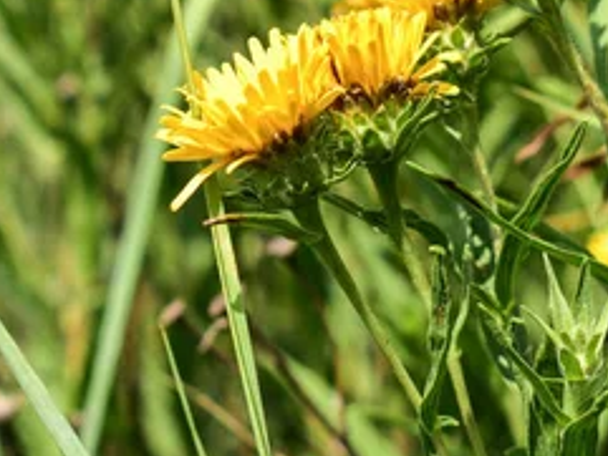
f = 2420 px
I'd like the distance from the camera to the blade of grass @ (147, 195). approx. 44.6 cm
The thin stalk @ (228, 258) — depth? approx. 35.8 cm
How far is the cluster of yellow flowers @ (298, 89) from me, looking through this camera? approx. 33.6 cm
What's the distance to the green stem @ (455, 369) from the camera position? approx. 34.2 cm
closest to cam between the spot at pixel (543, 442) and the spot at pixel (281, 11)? the spot at pixel (543, 442)
